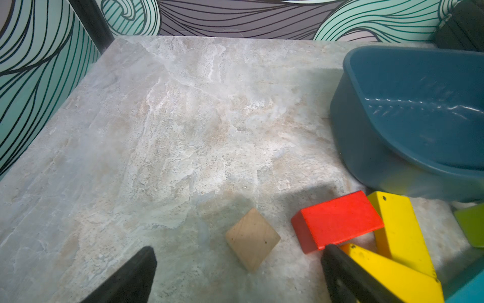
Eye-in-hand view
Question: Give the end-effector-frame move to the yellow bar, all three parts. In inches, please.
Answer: 3.7 inches to the right, 1.0 inches down, 0.0 inches forward

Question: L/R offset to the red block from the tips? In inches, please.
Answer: 2.9 inches to the right

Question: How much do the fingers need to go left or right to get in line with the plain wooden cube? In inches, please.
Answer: 0.4 inches to the right

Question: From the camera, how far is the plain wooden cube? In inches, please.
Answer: 4.6 inches

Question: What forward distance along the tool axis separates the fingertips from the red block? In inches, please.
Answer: 1.1 inches

